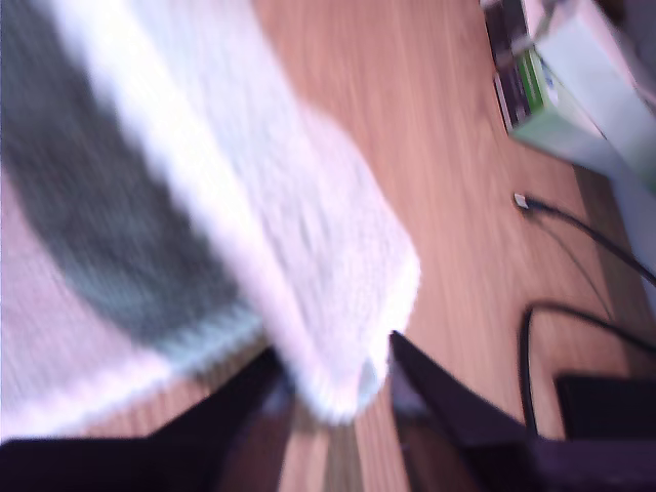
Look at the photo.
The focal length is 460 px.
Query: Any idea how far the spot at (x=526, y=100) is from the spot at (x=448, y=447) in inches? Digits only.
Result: 11.0
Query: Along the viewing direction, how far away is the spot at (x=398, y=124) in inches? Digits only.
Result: 9.8
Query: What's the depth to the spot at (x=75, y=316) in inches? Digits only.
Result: 4.9
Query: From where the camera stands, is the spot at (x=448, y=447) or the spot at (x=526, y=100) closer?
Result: spot at (x=448, y=447)
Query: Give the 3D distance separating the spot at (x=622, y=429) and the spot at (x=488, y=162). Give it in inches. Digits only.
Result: 6.7
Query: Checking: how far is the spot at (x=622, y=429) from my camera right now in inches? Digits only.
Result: 10.1
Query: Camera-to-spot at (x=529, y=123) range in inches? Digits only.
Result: 12.0
